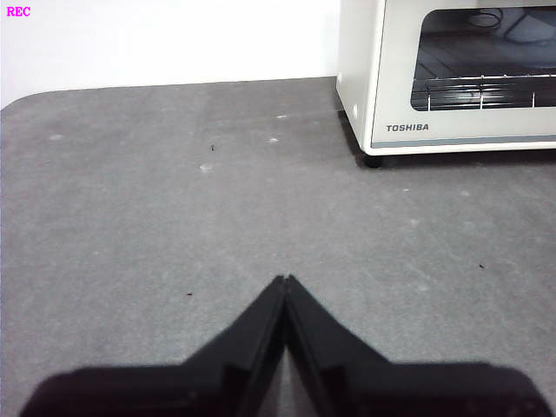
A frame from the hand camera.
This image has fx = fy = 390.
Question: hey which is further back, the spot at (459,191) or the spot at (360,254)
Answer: spot at (459,191)

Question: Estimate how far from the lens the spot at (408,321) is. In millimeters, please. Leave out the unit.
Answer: 255

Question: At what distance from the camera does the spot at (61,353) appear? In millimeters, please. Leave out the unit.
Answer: 244

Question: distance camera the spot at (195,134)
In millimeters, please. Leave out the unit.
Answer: 512

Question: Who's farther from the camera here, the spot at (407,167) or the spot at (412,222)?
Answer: spot at (407,167)

